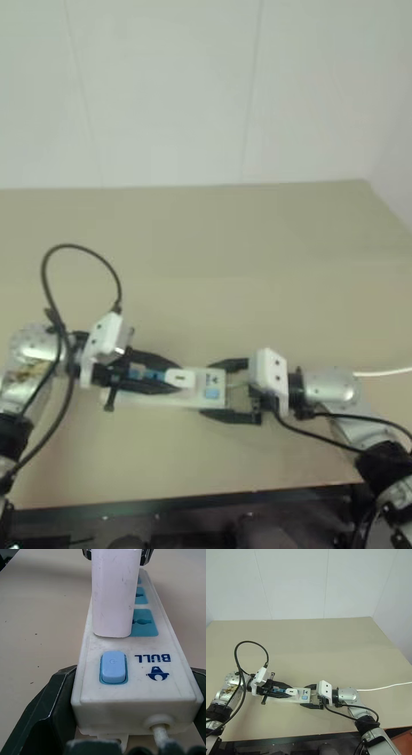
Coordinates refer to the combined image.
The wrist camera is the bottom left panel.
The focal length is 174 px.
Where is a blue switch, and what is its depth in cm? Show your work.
Position in the image: (112, 667)
Opposite edges: (100, 666), (125, 667)
Size in the image = sqrt((125 - 100)^2 + (667 - 666)^2) = 25 px
True size: about 1.1 cm
Distance = focal length * true size / size in the image = 174 * 1.1 / 25 = 7.7 cm
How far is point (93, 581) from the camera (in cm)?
8.1
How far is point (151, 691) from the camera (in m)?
0.071
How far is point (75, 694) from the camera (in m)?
0.071
